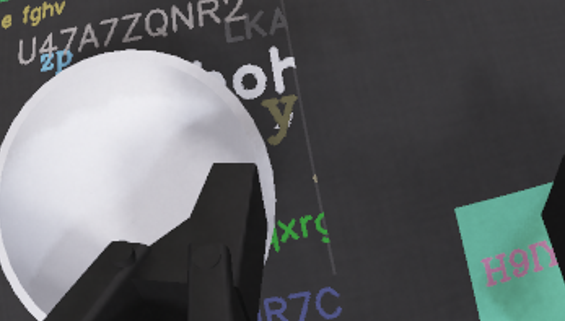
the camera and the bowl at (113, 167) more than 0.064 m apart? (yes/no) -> yes
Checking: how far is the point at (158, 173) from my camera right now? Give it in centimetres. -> Around 14.9 cm.
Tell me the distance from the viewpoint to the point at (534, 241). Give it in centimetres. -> I'd estimate 14.1 cm.
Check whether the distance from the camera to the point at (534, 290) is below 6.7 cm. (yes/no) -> no
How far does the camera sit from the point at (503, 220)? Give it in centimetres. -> It's 14.3 cm away.
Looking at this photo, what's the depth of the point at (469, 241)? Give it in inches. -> 5.6 in, roughly.
